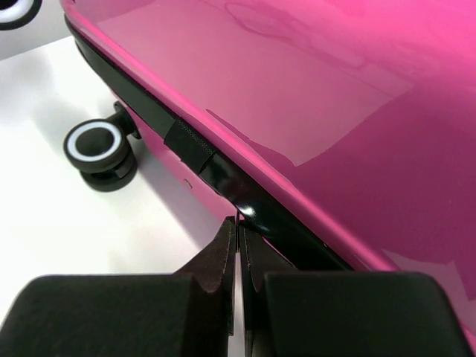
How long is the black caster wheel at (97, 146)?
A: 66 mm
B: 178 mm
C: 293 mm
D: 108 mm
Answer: A
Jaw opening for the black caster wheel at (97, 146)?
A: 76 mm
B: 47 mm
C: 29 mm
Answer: B
